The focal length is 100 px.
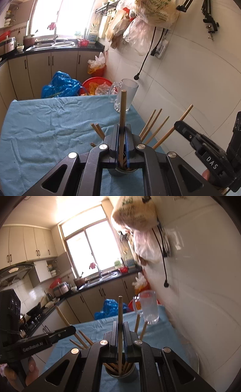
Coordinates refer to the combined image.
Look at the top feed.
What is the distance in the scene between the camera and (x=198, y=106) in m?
0.34

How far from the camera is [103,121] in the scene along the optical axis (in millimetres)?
411

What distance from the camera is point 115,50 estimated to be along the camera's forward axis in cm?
93.8

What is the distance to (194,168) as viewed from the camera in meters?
0.30

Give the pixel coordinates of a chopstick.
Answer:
(122,107)

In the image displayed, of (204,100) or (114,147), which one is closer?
(114,147)

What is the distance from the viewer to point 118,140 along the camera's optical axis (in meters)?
0.09

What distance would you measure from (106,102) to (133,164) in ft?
1.52

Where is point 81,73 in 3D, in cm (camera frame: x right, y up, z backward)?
(-53.9, 34.5, -130.1)

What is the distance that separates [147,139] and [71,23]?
1.88m

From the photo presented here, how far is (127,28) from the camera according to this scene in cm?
49.7

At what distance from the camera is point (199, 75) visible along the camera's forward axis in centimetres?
32.2

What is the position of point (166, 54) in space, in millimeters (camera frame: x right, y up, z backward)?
(246, 236, -464)

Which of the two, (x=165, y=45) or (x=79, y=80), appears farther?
(x=79, y=80)

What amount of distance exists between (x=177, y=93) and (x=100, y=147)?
0.47 meters

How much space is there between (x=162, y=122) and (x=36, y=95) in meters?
1.62

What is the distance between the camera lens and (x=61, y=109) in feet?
1.28

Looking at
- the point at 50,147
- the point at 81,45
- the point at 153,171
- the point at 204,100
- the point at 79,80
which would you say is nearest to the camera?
the point at 153,171
